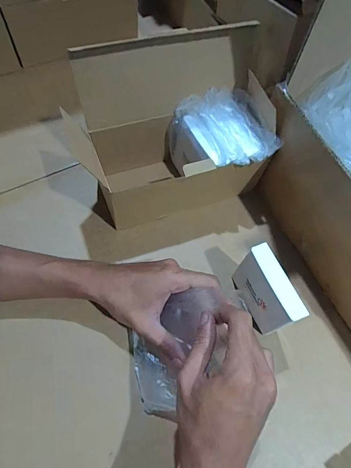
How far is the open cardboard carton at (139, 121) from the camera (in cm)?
39.6
